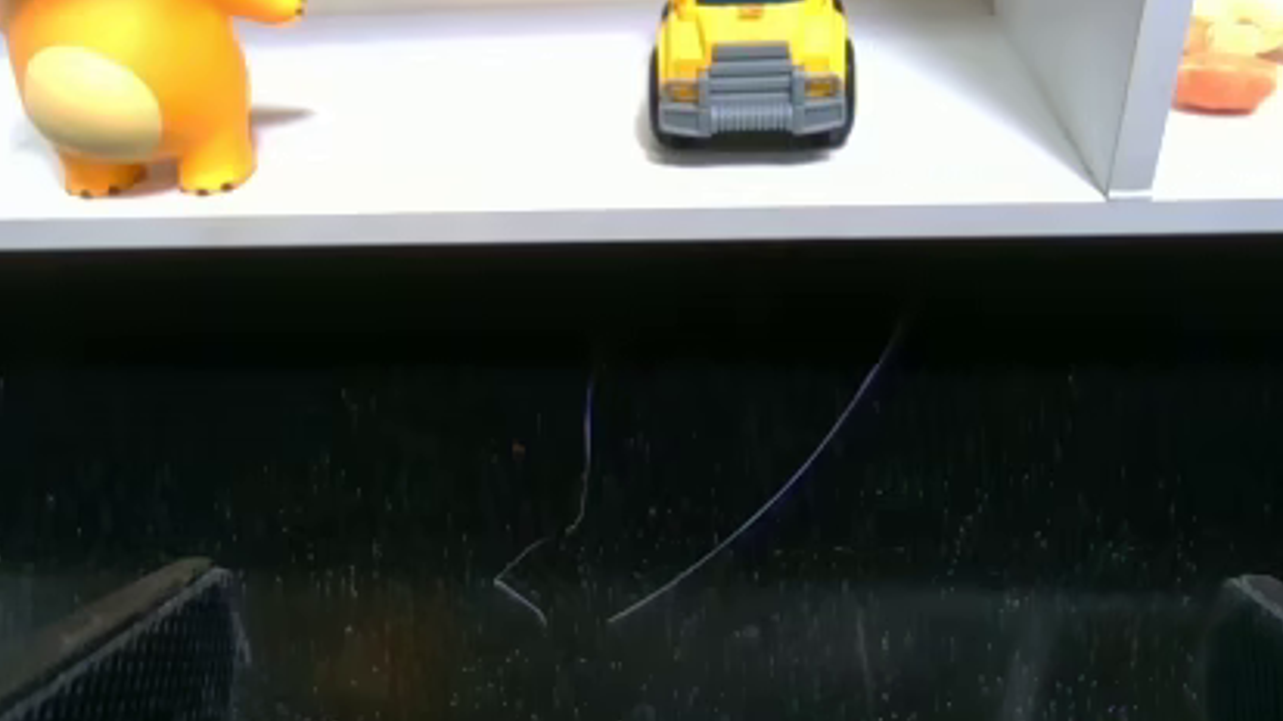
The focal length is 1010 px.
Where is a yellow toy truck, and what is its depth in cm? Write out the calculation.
Position in the image: (753, 57)
Opposite edges: (666, 9), (843, 9)
Size in the image = 843 - 666 = 177 px
Physical size: about 5.6 cm
Depth = focal length * physical size / size in the image = 1010 * 5.6 / 177 = 32.0 cm
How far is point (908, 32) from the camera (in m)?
0.420
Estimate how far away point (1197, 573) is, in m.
0.295
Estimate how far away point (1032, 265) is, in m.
0.444
